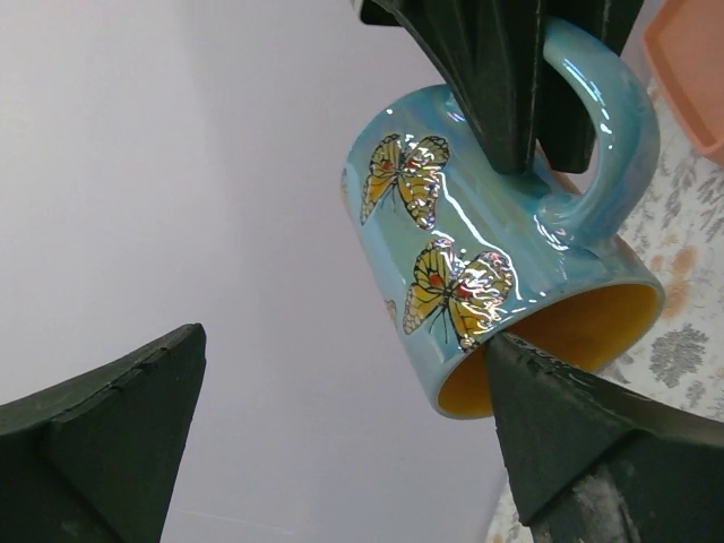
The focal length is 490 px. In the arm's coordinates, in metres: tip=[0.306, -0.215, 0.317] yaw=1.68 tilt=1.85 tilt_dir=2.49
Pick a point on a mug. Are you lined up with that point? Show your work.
Mug: pixel (497, 255)
Where the gripper would land, going straight down: (427, 373)
Offset right in the picture ≈ 0.042 m
Offset up in the picture ≈ -0.004 m
Picture right, in the arm's axes = (cos(yaw), sin(yaw)) = (cos(1.68), sin(1.68)) = (-0.109, 0.994)
Picture up, in the arm's axes = (-sin(yaw), cos(yaw)) = (-0.994, -0.109)
Move = offset right · picture right + offset up · picture up = 0.042 · (-0.109, 0.994) + (-0.004) · (-0.994, -0.109) = (-0.001, 0.042) m
New position = tip + move = (0.306, -0.215) + (-0.001, 0.042) = (0.305, -0.173) m
Length of the move = √((-0.001)² + 0.042²) = 0.042 m
Lined up (within 0.02 m)? 0.042 ≥ 0.02, so no
